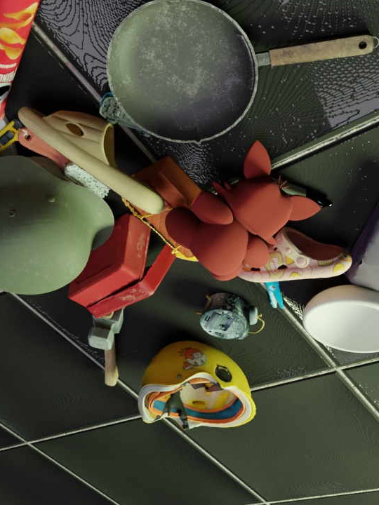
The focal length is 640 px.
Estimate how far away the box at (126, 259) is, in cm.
112.6
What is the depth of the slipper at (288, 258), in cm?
105.7
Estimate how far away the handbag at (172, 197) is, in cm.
106.2
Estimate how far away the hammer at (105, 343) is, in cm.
135.2
